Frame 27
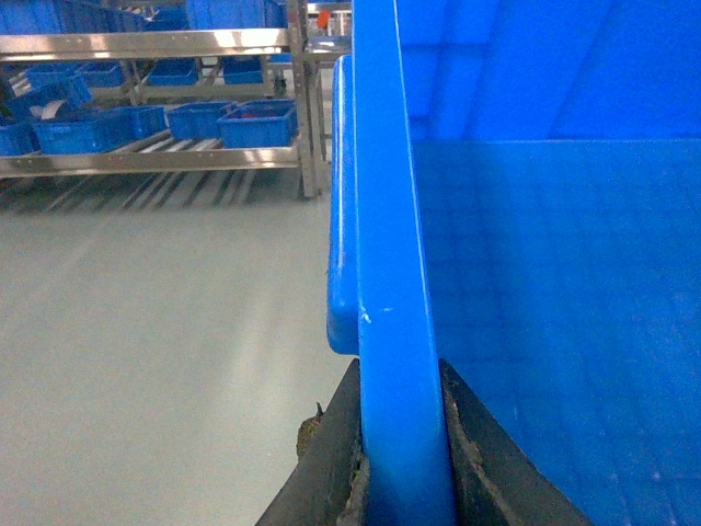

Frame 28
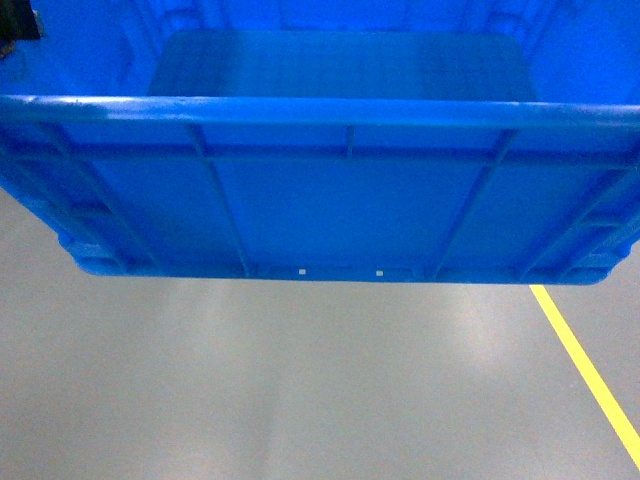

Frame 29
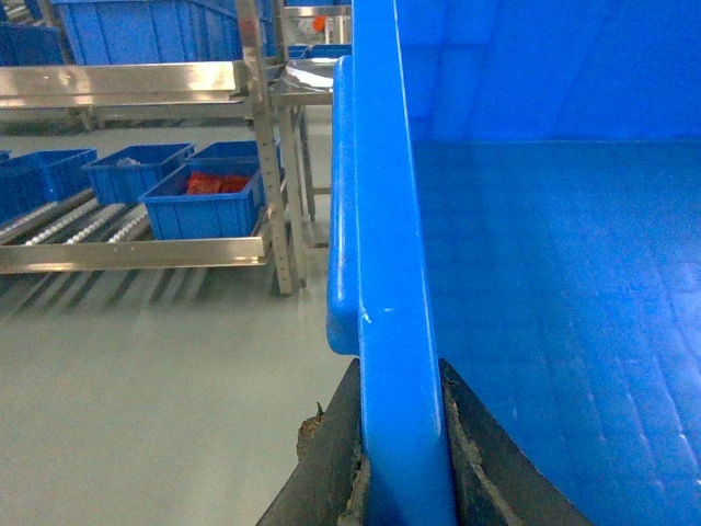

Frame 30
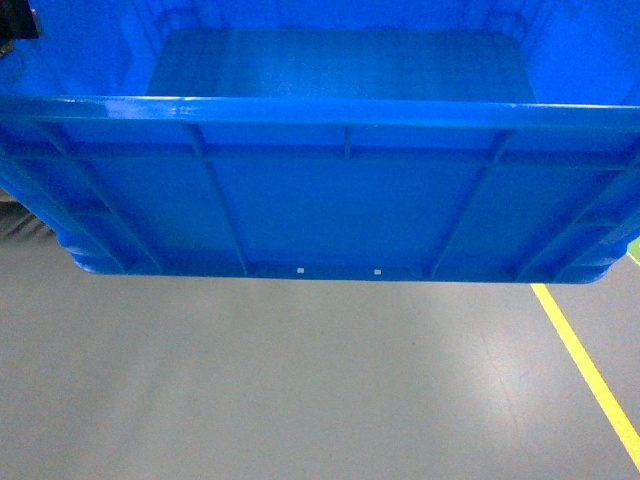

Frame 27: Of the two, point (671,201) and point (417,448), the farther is point (671,201).
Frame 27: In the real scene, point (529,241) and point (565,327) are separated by 6.0 cm, point to point.
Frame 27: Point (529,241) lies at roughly 28.7 cm from the camera.
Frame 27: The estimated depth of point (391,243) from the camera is 9.9 cm.
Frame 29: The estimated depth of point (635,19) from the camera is 24.8 cm.
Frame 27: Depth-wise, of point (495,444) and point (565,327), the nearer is point (495,444).
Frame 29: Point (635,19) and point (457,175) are 13.0 cm apart.
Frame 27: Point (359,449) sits 8.0 cm from the camera.
